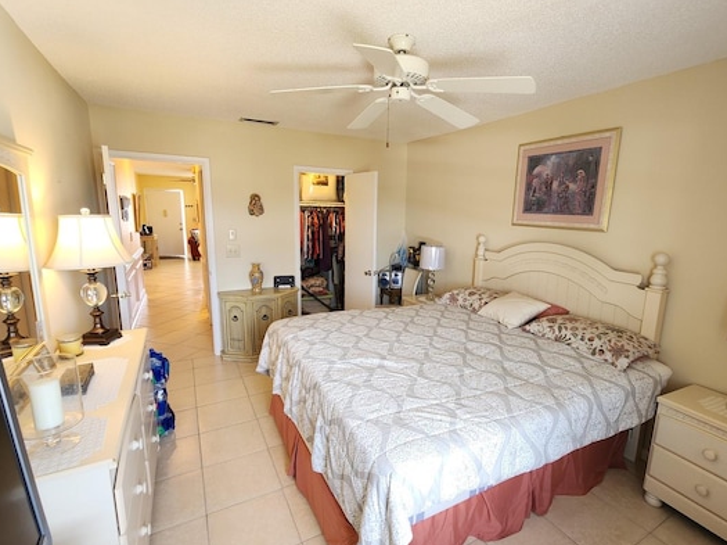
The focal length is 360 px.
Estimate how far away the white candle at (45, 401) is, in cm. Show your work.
Edges: (42, 378), (51, 430)
Actual size ≈ 16.2 cm
Size in pixels = √((51 - 42)² + (430 - 378)²) = 53 px
Depth = focal length × actual size / size in pixels = 360 × 16.2 / 53 = 110.0 cm
